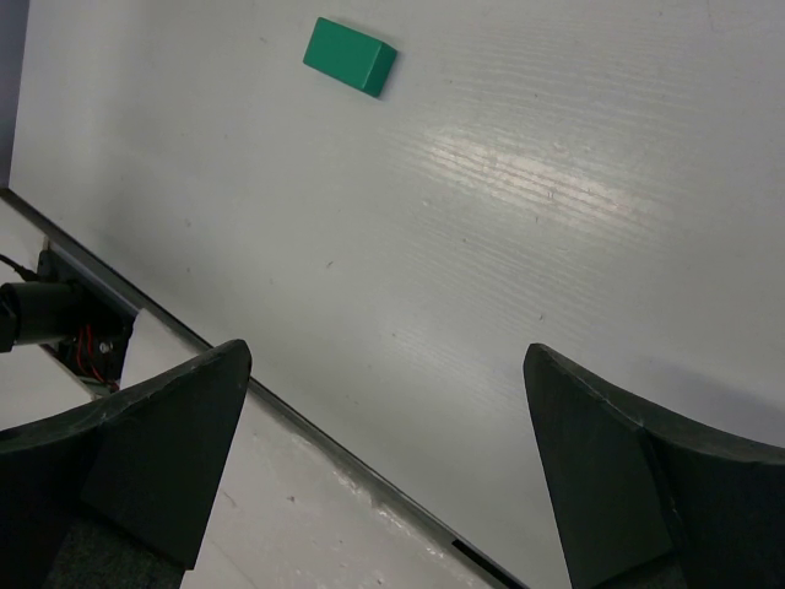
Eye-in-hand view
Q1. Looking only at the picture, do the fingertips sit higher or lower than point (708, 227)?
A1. The fingertips are lower in the picture.

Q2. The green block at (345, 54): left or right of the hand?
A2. Pretty sure it's left.

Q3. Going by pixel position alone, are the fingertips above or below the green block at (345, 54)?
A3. The fingertips appear below the green block at (345, 54) in the photo.

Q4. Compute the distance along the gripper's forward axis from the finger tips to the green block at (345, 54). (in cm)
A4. About 21.6 centimetres along the axis.

